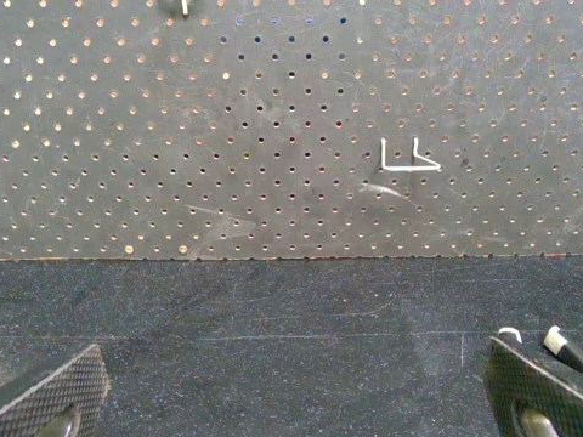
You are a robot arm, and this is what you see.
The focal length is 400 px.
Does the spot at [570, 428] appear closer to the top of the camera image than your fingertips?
No.
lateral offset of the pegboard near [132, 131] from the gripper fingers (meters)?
Roughly 0.144 m left.
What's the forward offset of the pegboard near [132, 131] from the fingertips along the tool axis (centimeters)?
24.8 cm forward.
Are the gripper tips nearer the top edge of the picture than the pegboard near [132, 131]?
No.
